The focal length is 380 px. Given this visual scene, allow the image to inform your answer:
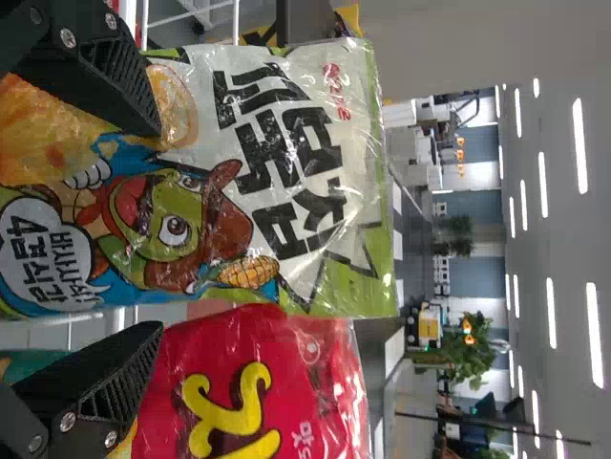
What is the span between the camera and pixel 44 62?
10.0 cm

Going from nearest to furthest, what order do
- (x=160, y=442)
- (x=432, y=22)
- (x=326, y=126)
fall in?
1. (x=160, y=442)
2. (x=326, y=126)
3. (x=432, y=22)

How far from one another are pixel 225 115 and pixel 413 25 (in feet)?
5.34

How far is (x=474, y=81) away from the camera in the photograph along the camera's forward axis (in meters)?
1.93

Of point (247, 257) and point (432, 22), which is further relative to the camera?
point (432, 22)

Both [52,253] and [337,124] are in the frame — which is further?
[337,124]

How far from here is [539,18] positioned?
1.47m

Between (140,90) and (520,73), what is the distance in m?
2.15

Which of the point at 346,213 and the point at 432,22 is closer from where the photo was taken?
the point at 346,213

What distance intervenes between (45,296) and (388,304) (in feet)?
0.52

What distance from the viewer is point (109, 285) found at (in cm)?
16.2

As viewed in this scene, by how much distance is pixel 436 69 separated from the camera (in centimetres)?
184.0

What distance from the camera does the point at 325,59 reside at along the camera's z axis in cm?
21.7

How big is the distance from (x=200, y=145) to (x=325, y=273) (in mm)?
85

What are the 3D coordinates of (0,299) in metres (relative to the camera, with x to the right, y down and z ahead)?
(-0.132, 0.031, 0.159)

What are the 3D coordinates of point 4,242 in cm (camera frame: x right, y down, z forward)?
(-12.8, 0.6, 15.6)

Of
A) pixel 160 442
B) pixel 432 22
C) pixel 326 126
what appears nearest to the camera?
pixel 160 442

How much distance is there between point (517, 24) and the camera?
59.12 inches

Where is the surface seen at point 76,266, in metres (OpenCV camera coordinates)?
(-0.099, 0.017, 0.159)

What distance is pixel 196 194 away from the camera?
0.17 metres

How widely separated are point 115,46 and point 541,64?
6.980 feet

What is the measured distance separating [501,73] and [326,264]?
6.765 ft

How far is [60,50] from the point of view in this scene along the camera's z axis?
0.311 ft
